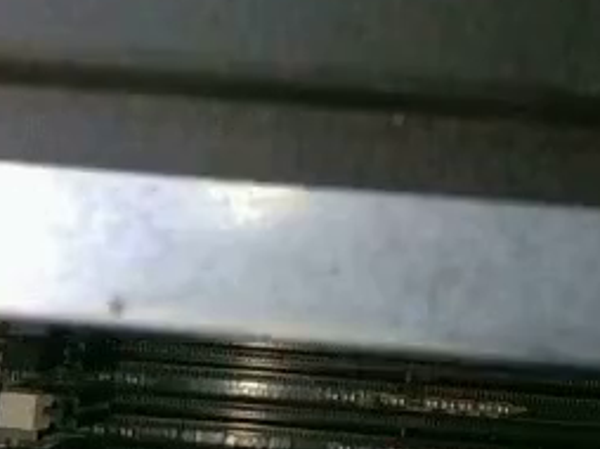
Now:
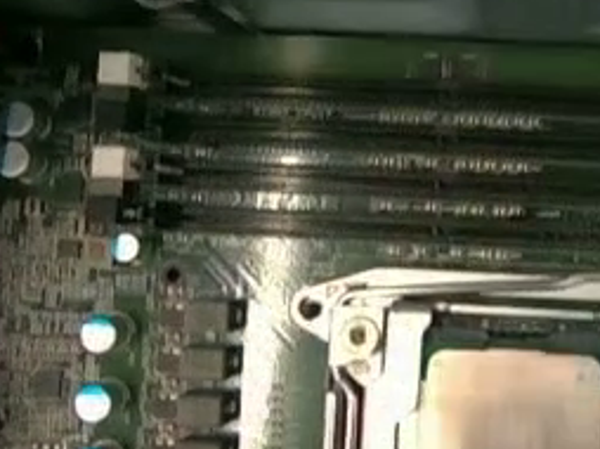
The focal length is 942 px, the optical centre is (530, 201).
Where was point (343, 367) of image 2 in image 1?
out of view
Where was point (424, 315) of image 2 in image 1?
out of view
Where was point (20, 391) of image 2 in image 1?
out of view
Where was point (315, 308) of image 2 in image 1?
out of view
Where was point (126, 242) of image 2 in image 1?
out of view
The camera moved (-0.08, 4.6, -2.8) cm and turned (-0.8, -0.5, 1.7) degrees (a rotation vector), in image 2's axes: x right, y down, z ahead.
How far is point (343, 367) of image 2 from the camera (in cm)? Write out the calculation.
Same point in image 1: out of view, so can't triangulate
Depth by eye ≈ 20.7 cm
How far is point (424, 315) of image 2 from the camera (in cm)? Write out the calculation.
Same point in image 1: out of view, so can't triangulate
Depth by eye ≈ 20.5 cm
